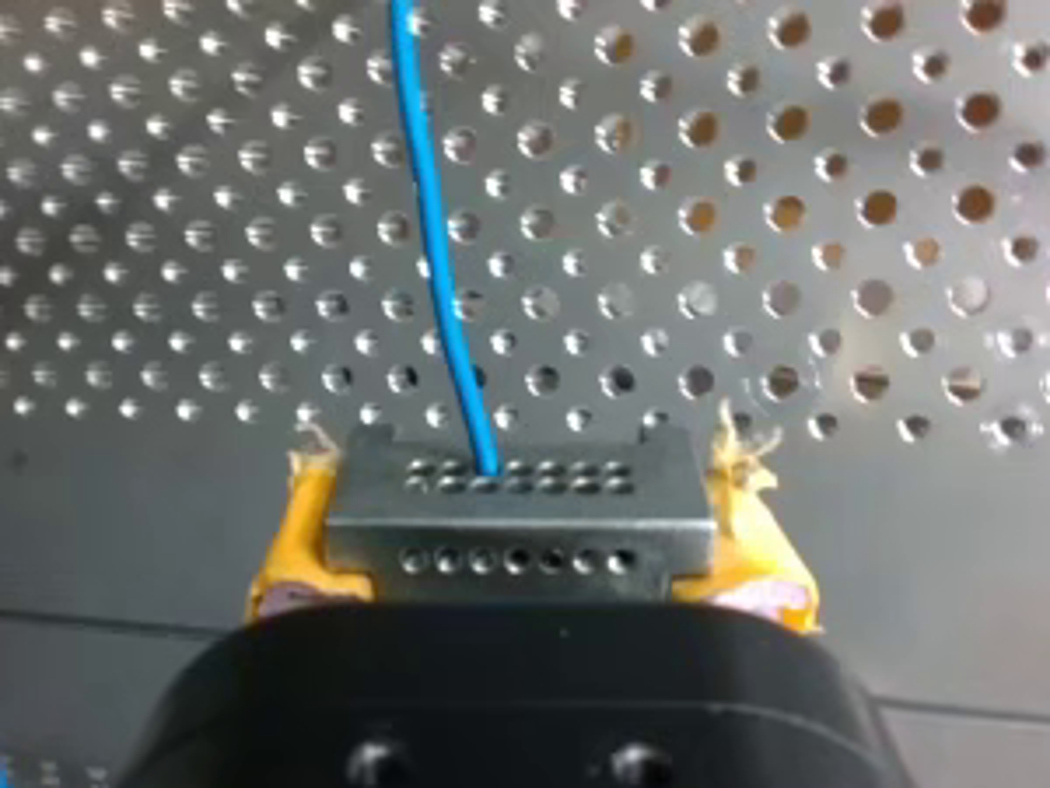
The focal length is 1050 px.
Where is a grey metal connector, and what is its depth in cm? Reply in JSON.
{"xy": [509, 527], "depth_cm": 11.4}
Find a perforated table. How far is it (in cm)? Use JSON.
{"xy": [915, 211], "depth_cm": 25.7}
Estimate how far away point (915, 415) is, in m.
0.266
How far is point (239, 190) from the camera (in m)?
0.314
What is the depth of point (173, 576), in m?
0.352
